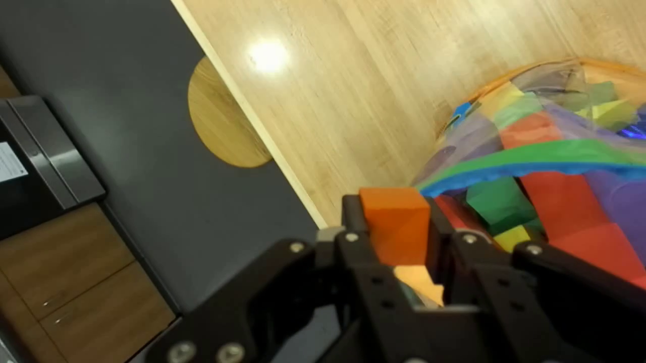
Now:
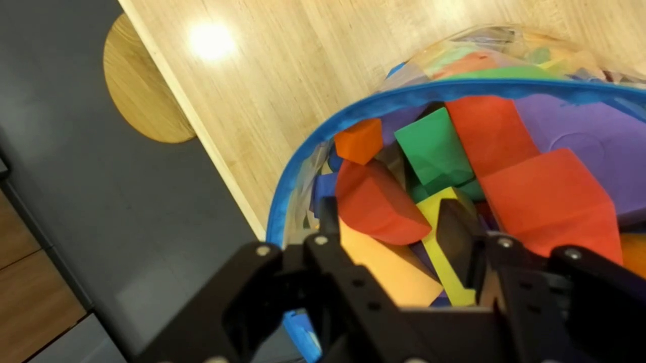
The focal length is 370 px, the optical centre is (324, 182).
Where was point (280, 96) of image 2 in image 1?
[353, 132]
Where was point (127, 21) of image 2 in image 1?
[206, 63]
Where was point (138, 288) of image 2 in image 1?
hidden
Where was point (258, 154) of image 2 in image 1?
[335, 184]
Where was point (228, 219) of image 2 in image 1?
[296, 229]
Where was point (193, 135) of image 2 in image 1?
[267, 159]
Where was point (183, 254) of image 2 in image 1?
hidden
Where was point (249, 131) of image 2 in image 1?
[326, 164]
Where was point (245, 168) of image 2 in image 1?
[324, 196]
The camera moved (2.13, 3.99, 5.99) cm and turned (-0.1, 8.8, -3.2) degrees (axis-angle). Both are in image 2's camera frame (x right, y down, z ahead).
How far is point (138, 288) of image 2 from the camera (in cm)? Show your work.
Same point in image 1: hidden, so can't triangulate
Estimated depth ≈ 220.8 cm
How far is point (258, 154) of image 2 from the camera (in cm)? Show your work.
Same point in image 1: (335, 184)
Lens distortion: small
Without the rotation = (335, 184) rotated by (0.1, -8.8, 3.2) degrees = (278, 182)
Shift in y = 182 - 154 = 28 px
Pixels from centre = 182 - 182 = 0 px
Depth = (focal length * move down - pixels from centre * move ahead) / shift = (370 * 3.99 - 0 * 5.99) / 28 = (1476.3 - 0) / 28 = 1476.3 / 28 = 52.7 cm
